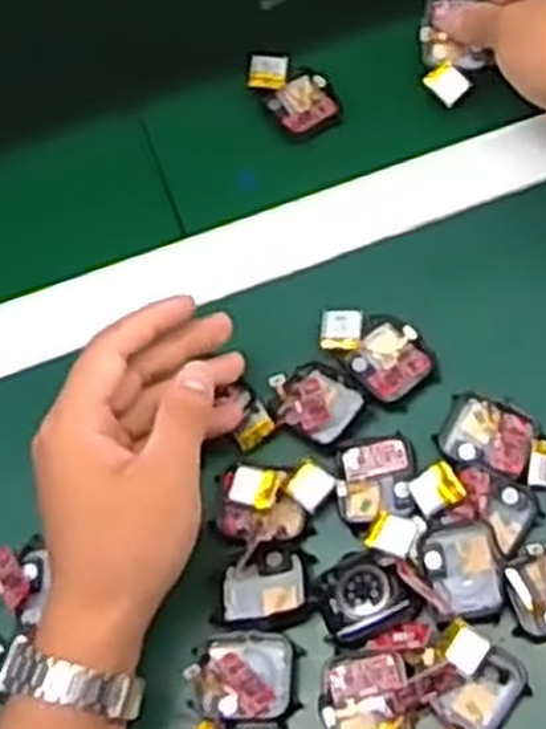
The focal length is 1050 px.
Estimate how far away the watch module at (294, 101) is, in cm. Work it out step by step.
Endpoints: (256, 52), (316, 134)
True size ≈ 5.8 cm
Size in pixels = √((316 − 256)² + (134 − 52)²) = 102 px
Depth = focal length × true size ÷ size in pixels = 1050 × 5.8 ÷ 102 = 59.7 cm
